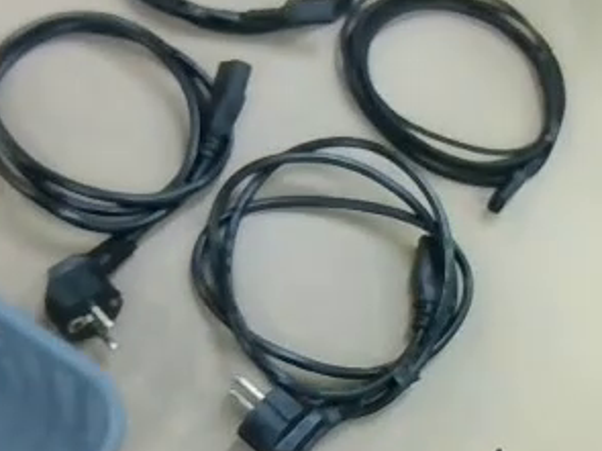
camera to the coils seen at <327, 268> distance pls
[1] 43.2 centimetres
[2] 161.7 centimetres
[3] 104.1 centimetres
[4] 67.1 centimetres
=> 1
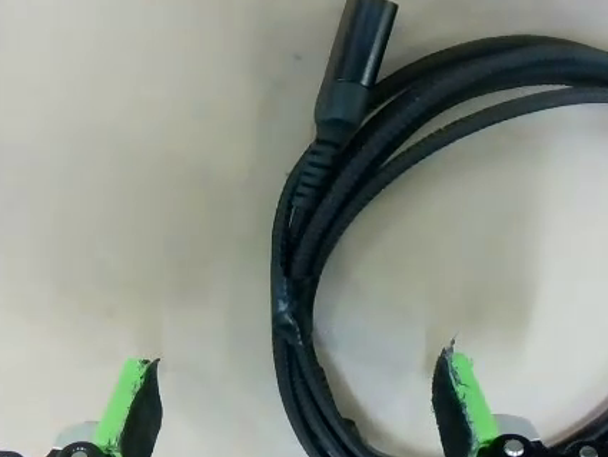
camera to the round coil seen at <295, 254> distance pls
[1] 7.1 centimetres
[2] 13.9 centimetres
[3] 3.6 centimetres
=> 2
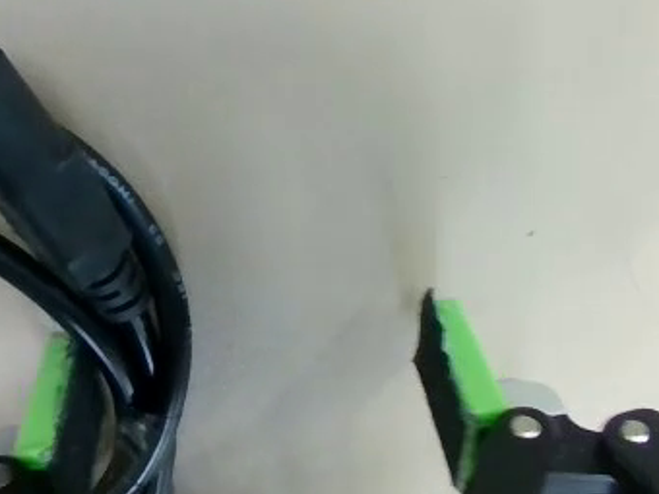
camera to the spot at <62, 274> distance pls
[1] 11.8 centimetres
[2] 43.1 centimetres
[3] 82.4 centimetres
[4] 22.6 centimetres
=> 1
